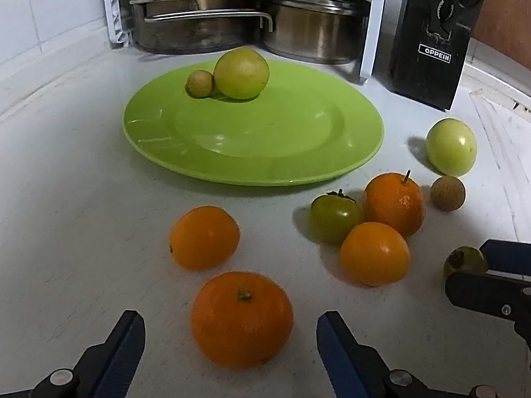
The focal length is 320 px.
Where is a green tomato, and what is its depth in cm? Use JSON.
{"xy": [335, 217], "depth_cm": 15.9}
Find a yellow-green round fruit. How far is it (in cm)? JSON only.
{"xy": [242, 72], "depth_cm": 24.9}
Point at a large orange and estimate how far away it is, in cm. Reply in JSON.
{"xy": [242, 320], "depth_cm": 11.2}
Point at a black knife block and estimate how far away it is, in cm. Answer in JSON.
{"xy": [436, 41], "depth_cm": 25.3}
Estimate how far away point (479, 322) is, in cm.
13.6
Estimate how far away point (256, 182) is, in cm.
18.0
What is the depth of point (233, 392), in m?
0.12
